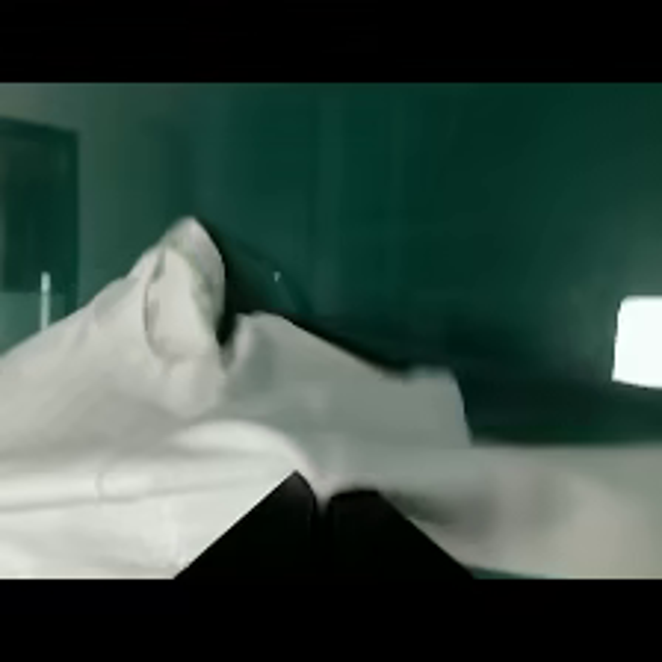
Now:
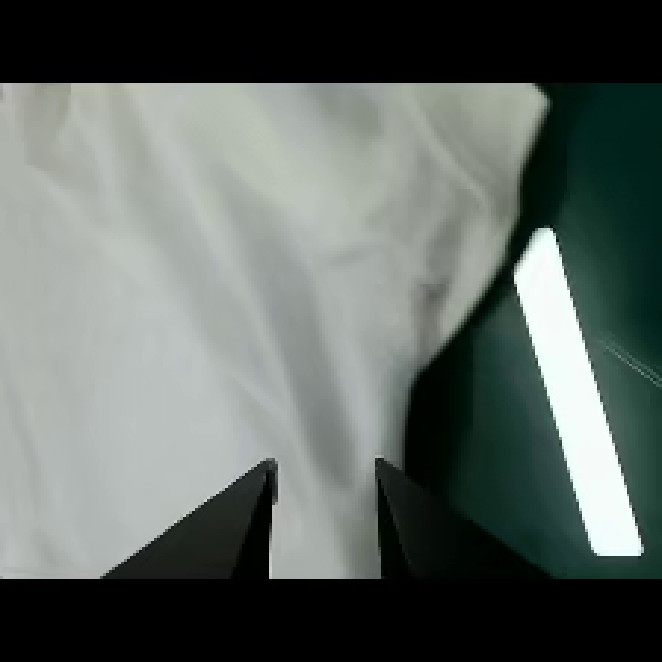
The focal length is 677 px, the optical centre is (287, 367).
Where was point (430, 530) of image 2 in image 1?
on the gripper
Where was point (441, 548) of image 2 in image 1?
on the gripper
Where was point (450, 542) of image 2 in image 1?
on the gripper
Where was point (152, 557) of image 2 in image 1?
on the gripper
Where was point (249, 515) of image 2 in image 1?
on the gripper
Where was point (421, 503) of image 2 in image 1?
on the gripper
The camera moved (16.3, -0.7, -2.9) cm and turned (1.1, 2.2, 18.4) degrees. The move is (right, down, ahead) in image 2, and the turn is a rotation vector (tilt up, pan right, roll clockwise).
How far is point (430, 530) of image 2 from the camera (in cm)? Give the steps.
Match in image 1: it moves with the camera, so can't triangulate
Estimated depth ≈ 12.2 cm
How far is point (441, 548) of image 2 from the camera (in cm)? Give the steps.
Match in image 1: it moves with the camera, so can't triangulate
Estimated depth ≈ 11.5 cm
